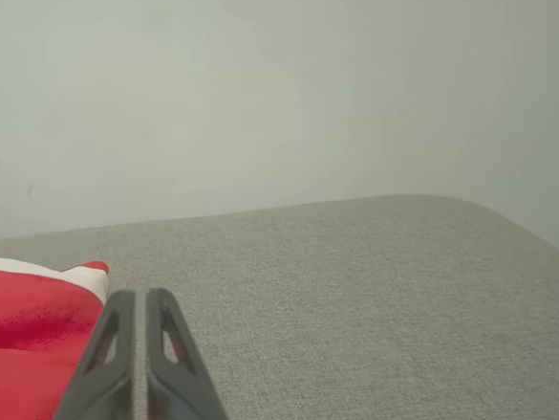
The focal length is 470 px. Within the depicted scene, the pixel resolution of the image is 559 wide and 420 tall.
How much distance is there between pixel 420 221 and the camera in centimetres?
44.5

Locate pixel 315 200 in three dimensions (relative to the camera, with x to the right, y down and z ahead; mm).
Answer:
(46, -11, 651)

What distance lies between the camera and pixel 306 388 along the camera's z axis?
23.6cm

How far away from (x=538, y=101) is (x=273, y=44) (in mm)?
344

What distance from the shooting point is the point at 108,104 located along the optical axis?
1.789ft

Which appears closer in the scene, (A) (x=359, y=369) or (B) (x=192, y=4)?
(A) (x=359, y=369)

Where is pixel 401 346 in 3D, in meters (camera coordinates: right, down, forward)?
(0.068, 0.077, 0.275)

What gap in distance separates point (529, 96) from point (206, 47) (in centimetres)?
40.4

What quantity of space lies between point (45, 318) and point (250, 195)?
418 mm

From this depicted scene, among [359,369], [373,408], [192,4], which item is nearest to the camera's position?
[373,408]

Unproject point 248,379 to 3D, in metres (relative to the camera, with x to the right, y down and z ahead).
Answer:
(-0.014, 0.088, 0.238)

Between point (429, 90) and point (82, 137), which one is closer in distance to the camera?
point (82, 137)

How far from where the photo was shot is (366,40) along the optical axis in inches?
23.82

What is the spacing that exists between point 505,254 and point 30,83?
0.499 m

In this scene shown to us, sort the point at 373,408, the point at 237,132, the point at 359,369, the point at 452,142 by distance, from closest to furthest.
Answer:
the point at 373,408, the point at 359,369, the point at 237,132, the point at 452,142

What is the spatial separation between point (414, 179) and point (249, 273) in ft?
1.299

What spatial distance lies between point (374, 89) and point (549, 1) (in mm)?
214

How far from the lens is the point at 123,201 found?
0.584 meters

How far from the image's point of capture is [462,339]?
0.285 metres

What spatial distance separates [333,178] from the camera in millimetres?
648

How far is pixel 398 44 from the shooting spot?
617 millimetres

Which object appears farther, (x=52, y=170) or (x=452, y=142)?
(x=452, y=142)

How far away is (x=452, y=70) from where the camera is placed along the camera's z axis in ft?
2.108
